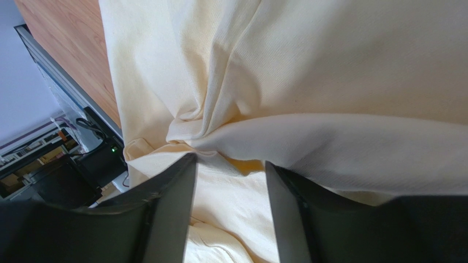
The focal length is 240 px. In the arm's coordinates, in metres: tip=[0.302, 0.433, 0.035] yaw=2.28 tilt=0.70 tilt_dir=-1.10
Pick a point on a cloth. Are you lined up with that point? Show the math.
Cloth: pixel (314, 86)
Going straight down, the gripper lands at: (229, 157)
Offset right in the image ≈ 0.037 m
Offset up in the image ≈ 0.058 m
Image right, in the arm's axes = (cos(yaw), sin(yaw)) = (cos(2.28), sin(2.28)) = (-0.651, 0.759)
Image up, in the arm's axes = (-sin(yaw), cos(yaw)) = (-0.759, -0.651)
Move = offset right · image right + offset up · image up = 0.037 · (-0.651, 0.759) + 0.058 · (-0.759, -0.651) = (-0.068, -0.010) m
New position = tip + move = (0.302, 0.433) + (-0.068, -0.010) = (0.234, 0.423) m
Distance to move = √((-0.068)² + (-0.010)²) = 0.069 m
Lined up (within 0.02 m)? 0.069 ≥ 0.02, so no
